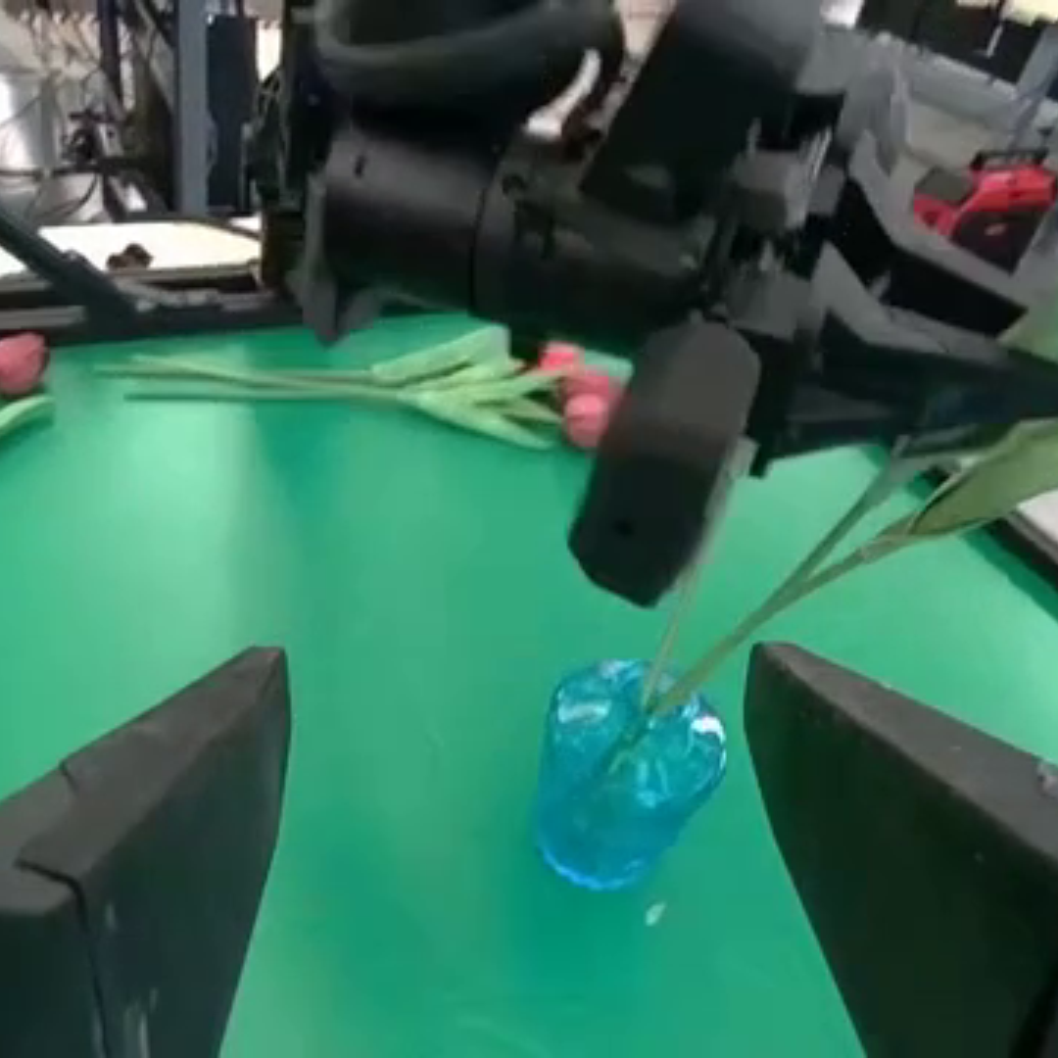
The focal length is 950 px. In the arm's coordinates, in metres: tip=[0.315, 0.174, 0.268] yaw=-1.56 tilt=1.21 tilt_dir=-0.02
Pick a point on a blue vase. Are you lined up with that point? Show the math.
Blue vase: at (630, 777)
Where the gripper would land if lowered straight down: below the picture
Offset right in the picture ≈ 0.073 m
Offset up in the picture ≈ 0.129 m
Picture right, in the arm's axes = (cos(yaw), sin(yaw)) = (cos(-1.56), sin(-1.56)) = (0.011, -1.000)
Picture up, in the arm's axes = (-sin(yaw), cos(yaw)) = (1.000, 0.011)
Move = offset right × picture right + offset up × picture up = 0.073 × (0.011, -1.000) + 0.129 × (1.000, 0.011) = (0.130, -0.072) m
Goal = tip + move = (0.315, 0.174) + (0.130, -0.072) = (0.445, 0.102) m
Length of the move = √(0.130² + (-0.072)²) = 0.149 m
Lined up (within 0.02 m)? 0.149 ≥ 0.02, so no
